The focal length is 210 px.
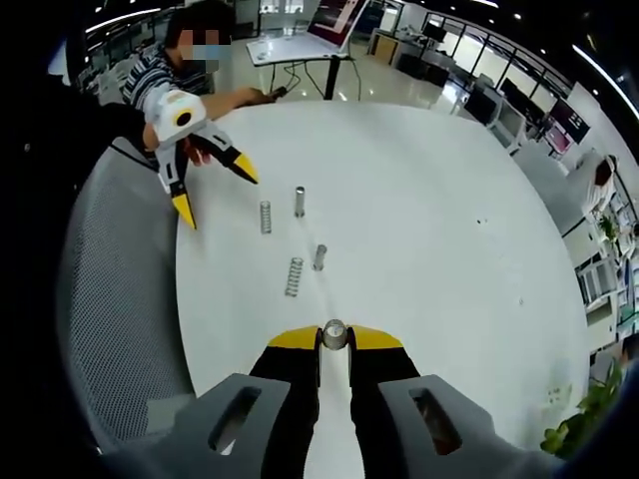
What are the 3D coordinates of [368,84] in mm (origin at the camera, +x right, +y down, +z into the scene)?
(615, -2271, 2523)

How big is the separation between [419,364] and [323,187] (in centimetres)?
32.8

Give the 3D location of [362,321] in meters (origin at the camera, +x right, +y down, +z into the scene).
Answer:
(0.047, 0.114, 0.263)

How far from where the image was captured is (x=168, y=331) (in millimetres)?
217

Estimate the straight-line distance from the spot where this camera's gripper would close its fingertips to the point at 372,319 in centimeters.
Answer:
16.0

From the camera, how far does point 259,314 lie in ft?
0.817

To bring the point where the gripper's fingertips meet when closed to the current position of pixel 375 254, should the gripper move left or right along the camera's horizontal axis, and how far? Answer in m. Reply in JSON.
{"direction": "right", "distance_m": 0.069}

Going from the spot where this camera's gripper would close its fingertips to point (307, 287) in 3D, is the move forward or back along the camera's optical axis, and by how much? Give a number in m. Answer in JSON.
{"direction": "forward", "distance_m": 0.151}

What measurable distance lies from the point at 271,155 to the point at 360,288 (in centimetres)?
30.7

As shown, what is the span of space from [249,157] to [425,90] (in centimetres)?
423.6

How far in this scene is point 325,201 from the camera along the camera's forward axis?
0.354m

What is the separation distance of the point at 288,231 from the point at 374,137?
1.111 feet

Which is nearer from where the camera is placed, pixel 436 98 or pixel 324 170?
pixel 324 170

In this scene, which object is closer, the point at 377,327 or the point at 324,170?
the point at 377,327

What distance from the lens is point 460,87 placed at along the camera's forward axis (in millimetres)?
3116

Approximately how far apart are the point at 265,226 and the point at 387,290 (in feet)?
0.674

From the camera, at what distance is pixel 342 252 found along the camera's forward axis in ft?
1.017

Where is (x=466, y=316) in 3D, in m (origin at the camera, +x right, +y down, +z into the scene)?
(0.233, 0.135, 0.281)

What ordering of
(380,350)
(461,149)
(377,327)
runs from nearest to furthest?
(380,350) → (377,327) → (461,149)

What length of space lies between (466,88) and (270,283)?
5275 millimetres

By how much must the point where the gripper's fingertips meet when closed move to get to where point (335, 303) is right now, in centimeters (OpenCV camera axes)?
(0.7, 2.8, 14.6)

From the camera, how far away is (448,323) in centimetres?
27.3

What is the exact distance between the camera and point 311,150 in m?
0.417

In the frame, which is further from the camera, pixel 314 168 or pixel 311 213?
pixel 314 168

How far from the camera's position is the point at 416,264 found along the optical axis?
1.041ft

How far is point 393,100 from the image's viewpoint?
2338 millimetres

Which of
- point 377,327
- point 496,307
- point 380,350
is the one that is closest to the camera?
point 380,350
